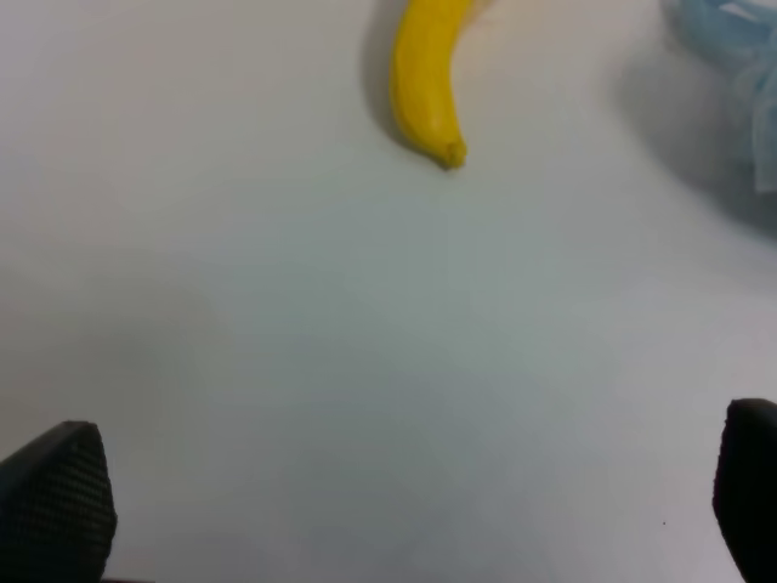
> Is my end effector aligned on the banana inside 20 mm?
no
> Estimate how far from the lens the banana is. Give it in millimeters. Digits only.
370
